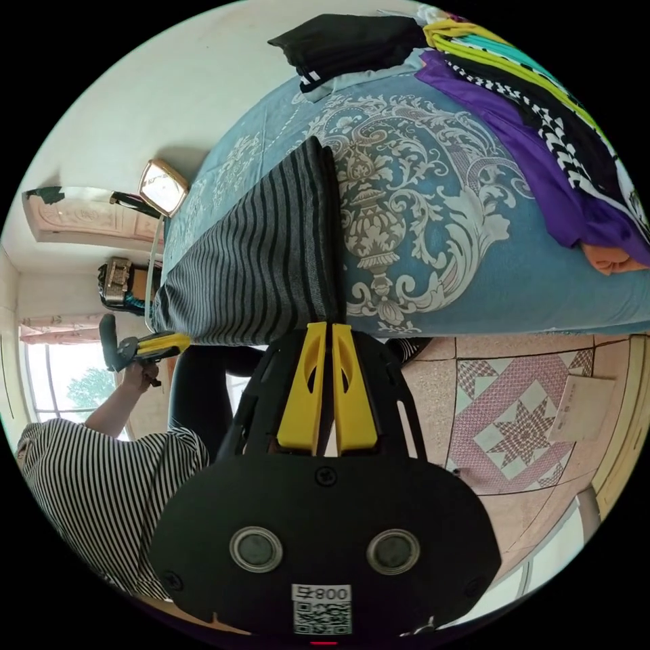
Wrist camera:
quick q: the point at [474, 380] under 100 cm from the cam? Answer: yes
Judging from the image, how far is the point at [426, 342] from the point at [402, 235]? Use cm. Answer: 58.1 cm
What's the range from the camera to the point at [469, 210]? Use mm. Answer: 143 mm
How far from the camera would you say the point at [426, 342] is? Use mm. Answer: 667 mm
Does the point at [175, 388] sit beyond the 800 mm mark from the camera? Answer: no
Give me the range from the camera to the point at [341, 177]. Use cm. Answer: 23.5 cm
